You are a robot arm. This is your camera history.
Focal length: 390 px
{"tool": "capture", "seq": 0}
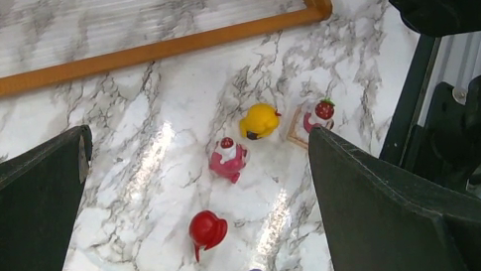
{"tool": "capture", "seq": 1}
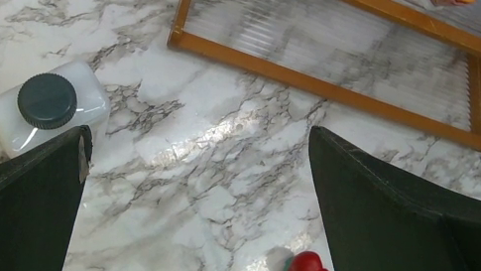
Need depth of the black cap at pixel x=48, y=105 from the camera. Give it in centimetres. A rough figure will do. 25
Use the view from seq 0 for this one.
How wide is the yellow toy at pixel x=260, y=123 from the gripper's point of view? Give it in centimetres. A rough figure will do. 4
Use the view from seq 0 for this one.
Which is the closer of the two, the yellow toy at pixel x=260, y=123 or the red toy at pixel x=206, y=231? red toy
